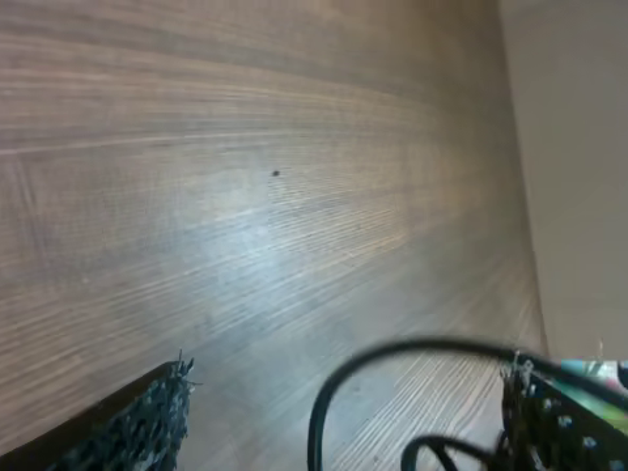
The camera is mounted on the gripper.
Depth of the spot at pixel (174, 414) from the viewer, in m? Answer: It's roughly 0.091 m from the lens.
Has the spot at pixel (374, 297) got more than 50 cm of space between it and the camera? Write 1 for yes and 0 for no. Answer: 0
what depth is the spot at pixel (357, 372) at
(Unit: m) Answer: Around 0.335 m.
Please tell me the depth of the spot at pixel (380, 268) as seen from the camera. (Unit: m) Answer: 0.375 m, roughly.
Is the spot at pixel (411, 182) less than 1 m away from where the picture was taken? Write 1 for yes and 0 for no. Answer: 1
